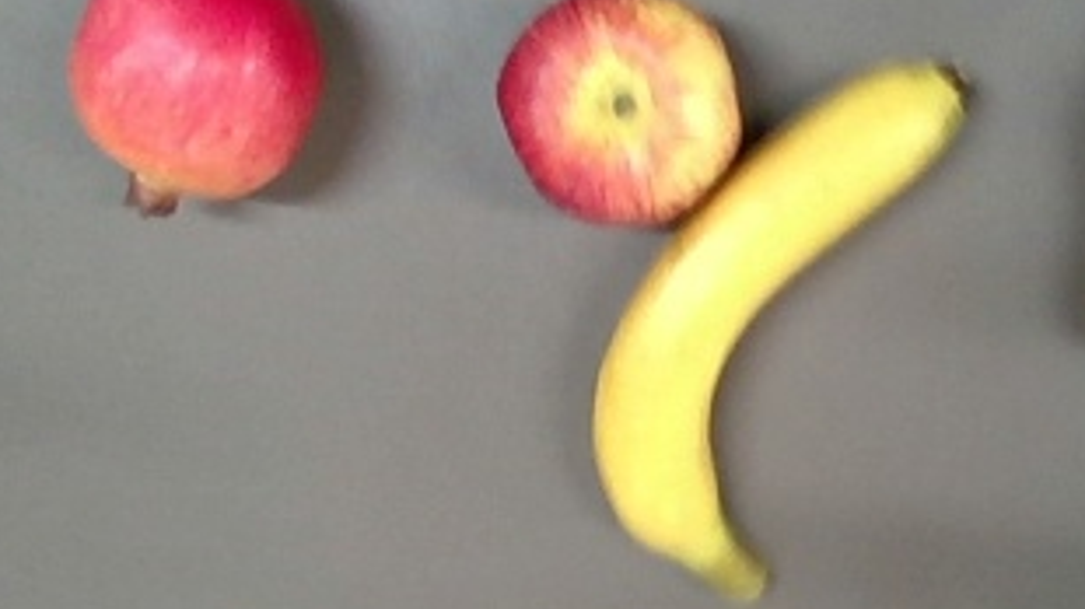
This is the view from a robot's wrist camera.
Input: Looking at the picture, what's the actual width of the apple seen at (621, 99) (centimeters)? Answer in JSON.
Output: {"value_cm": 7.2}
